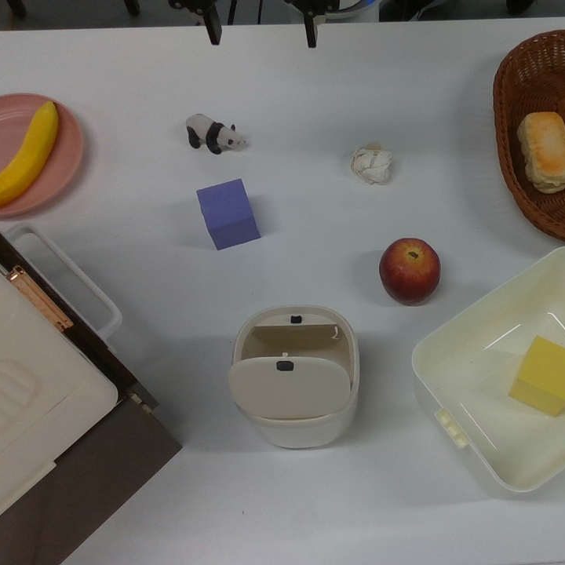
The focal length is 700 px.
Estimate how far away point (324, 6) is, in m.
0.615
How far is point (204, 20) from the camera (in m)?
0.639
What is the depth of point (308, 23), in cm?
63.5
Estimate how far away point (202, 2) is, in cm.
61.9
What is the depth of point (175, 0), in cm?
61.8
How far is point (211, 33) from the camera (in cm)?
65.3
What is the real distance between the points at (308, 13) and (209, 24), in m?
0.096
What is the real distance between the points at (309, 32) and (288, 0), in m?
0.044
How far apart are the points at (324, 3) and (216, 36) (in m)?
0.115
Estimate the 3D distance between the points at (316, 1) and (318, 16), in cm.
1.5
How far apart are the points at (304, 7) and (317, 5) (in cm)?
1.3
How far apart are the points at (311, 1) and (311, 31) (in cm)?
3.0
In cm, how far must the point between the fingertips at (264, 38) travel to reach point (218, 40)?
4.4
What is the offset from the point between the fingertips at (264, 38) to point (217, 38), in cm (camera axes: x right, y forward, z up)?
-4.3, -0.7, -0.2
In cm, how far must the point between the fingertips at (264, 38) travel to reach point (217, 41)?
4.4
